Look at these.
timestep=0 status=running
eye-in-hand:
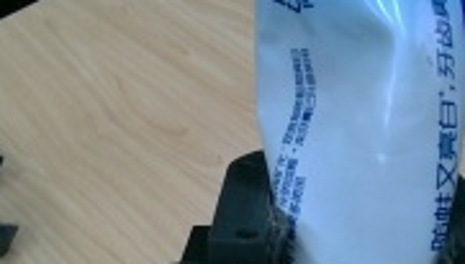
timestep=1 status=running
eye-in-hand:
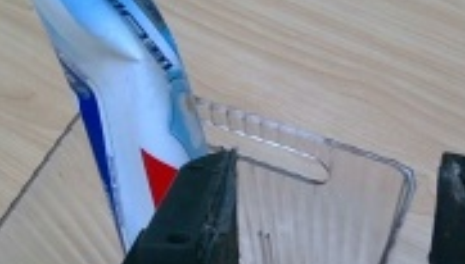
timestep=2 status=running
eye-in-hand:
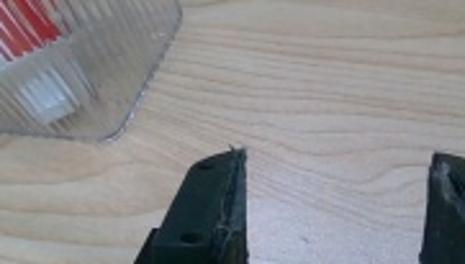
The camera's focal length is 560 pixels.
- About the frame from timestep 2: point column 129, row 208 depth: 0.202 m.
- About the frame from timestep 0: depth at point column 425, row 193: 0.069 m.
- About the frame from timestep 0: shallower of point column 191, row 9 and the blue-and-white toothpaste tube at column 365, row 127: The blue-and-white toothpaste tube at column 365, row 127.
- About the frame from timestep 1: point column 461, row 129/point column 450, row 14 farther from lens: Point column 450, row 14.
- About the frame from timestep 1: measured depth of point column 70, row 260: 0.196 m.
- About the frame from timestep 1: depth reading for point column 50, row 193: 0.183 m.
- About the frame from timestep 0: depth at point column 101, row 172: 0.404 m.
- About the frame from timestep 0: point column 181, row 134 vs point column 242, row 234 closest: Point column 242, row 234.
